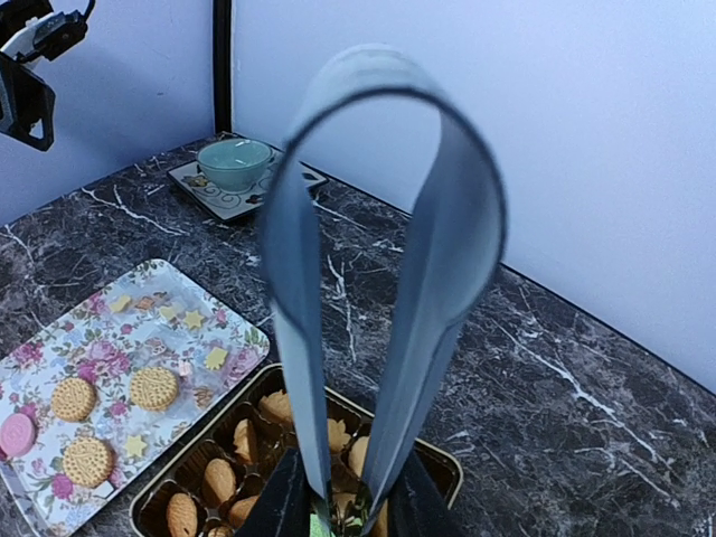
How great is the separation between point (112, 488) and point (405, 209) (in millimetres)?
577

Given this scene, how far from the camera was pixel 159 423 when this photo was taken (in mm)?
297

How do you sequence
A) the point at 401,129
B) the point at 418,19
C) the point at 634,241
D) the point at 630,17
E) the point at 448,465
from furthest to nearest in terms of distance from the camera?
the point at 401,129
the point at 418,19
the point at 634,241
the point at 630,17
the point at 448,465

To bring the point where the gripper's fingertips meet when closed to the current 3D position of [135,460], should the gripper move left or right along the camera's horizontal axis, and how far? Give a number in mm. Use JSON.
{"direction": "left", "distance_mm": 182}

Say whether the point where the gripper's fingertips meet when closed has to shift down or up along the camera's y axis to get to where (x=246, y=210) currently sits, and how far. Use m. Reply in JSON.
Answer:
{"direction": "up", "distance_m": 0.137}

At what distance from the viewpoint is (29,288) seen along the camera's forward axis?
39.0 cm

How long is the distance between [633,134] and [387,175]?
0.395 meters

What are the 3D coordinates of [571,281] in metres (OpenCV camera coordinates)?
(0.335, 0.018, 0.509)

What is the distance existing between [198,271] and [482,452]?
0.383 m

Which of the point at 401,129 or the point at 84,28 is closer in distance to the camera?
the point at 84,28

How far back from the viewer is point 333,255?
51.0 centimetres

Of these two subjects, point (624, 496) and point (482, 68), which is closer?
point (624, 496)

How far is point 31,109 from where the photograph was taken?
0.275 metres

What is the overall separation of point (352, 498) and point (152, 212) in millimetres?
579

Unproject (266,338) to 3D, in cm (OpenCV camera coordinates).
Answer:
(-8.1, 6.9, 37.3)

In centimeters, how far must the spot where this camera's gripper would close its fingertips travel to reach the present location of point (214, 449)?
20.8

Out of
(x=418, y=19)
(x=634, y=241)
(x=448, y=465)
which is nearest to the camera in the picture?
(x=448, y=465)

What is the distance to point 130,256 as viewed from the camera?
0.461 metres

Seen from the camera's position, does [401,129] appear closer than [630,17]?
No

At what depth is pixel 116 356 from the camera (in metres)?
0.342

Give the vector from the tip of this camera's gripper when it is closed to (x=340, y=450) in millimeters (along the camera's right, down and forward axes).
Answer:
(-6, 86, 177)

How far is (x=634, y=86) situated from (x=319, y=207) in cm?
48.5

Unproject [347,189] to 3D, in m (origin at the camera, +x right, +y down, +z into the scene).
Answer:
(-0.001, -0.137, 0.648)

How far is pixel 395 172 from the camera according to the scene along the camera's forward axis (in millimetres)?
624

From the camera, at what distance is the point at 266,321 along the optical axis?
412mm

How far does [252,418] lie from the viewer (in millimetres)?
284

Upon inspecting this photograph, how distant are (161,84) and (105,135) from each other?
0.157m
